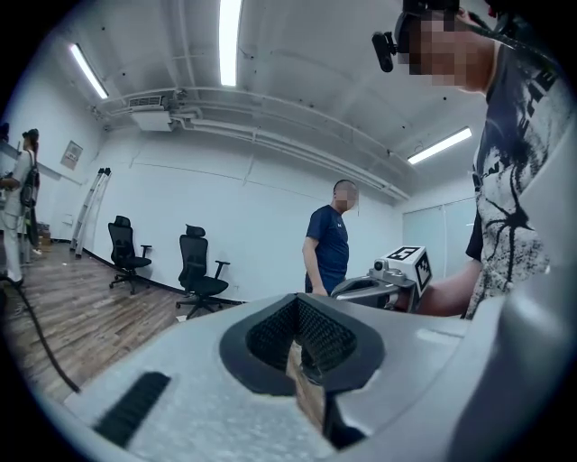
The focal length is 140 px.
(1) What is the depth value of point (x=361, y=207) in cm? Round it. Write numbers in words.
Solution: Two hundred ninety-four centimetres.
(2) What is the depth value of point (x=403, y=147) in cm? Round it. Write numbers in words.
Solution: Two hundred twenty-two centimetres.
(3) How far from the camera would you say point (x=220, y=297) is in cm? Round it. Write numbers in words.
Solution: One hundred ninety-four centimetres.
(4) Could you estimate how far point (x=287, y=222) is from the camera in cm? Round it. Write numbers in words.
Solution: Two hundred forty-one centimetres.
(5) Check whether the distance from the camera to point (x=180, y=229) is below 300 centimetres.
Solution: Yep.
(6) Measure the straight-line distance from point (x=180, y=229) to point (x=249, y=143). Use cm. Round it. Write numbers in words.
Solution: Two hundred three centimetres.
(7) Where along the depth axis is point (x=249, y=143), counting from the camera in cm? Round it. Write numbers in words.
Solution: Two hundred thirty-seven centimetres.
